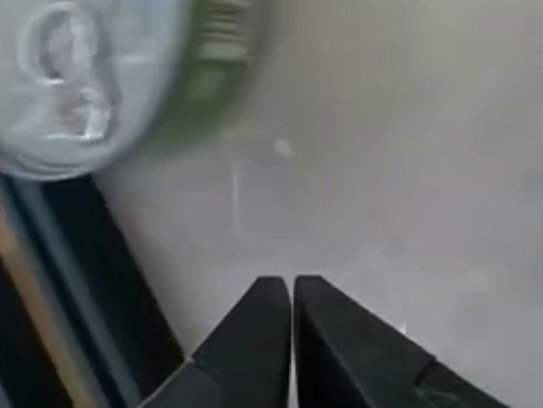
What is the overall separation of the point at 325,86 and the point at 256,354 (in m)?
0.091

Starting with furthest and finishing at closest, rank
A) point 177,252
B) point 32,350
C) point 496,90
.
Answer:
point 32,350 > point 177,252 > point 496,90

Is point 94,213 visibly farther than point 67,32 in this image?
Yes

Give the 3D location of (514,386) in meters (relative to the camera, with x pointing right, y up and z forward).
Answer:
(0.051, -0.038, 0.147)

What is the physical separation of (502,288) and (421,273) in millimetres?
17

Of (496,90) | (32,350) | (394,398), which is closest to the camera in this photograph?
(394,398)

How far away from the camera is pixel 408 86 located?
146 millimetres

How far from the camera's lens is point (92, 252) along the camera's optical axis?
0.619ft

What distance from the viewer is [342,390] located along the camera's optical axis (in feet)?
0.248

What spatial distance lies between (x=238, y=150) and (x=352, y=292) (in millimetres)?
45

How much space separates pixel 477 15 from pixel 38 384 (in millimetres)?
170

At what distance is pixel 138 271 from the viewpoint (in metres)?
0.193

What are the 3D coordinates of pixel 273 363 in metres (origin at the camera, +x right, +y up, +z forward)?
(0.000, -0.018, 0.075)

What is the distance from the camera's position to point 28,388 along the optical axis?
21.4 cm

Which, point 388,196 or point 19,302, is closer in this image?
point 388,196

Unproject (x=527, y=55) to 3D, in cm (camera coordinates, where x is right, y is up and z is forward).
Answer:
(4.9, 2.9, 13.3)

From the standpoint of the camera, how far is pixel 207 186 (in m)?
0.177

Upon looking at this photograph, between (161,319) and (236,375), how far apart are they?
0.123 meters

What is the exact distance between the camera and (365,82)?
150 millimetres

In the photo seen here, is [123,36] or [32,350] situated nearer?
[123,36]

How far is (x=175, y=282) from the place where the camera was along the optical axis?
188 mm

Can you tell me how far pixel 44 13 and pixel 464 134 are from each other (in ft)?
0.314

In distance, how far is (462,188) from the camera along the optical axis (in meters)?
0.144
